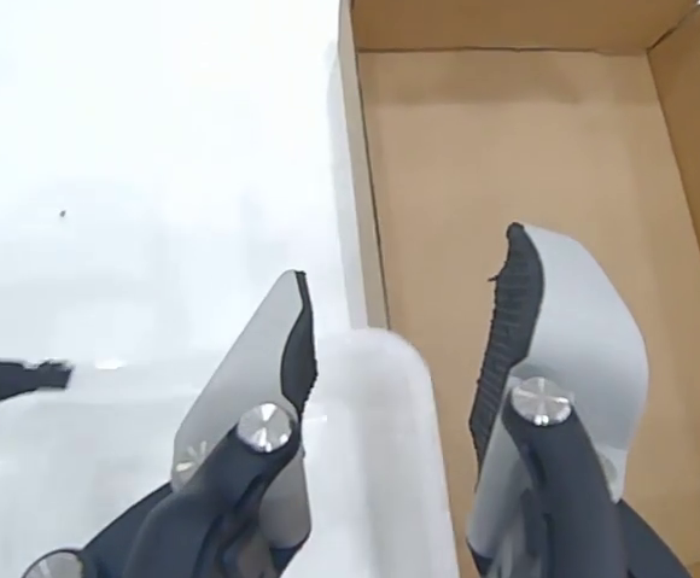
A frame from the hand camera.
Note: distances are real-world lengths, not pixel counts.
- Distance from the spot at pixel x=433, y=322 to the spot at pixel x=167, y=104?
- 18 centimeters
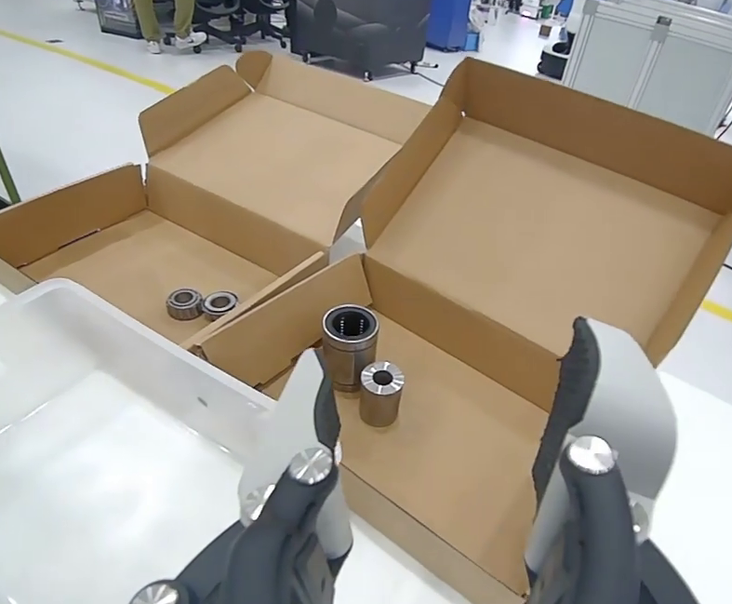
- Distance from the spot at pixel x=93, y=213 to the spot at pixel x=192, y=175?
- 13 centimeters
